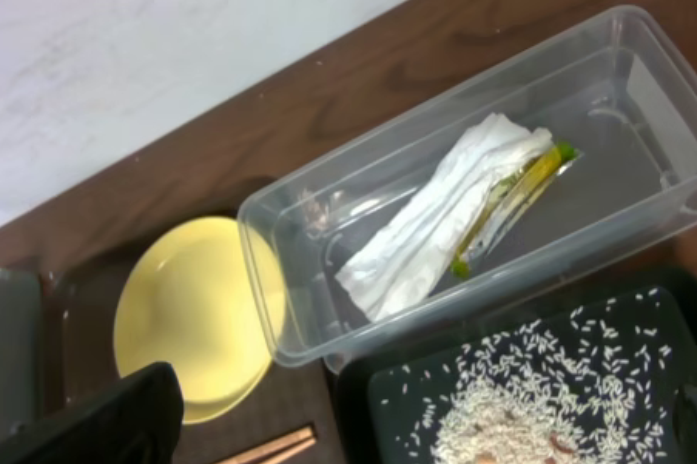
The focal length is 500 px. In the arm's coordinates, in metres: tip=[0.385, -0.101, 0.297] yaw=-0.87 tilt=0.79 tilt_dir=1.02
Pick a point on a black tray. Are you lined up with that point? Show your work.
Black tray: pixel (372, 421)
Going straight down, the gripper lands at: (546, 395)
Error right in the image ≈ -0.139 m
Error up in the image ≈ -0.022 m
Image right, in the arm's axes = (cos(yaw), sin(yaw)) = (cos(-0.87), sin(-0.87)) = (0.645, -0.764)
Image up, in the arm's axes = (-sin(yaw), cos(yaw)) = (0.764, 0.645)
Move = error right × image right + error up × image up = -0.139 × (0.645, -0.764) + (-0.022) × (0.764, 0.645) = (-0.106, 0.092) m
New position = tip + move = (0.385, -0.101) + (-0.106, 0.092) = (0.279, -0.009) m
Length of the move = √((-0.106)² + 0.092²) = 0.140 m
Lined up (within 0.02 m)? 0.140 ≥ 0.02, so no
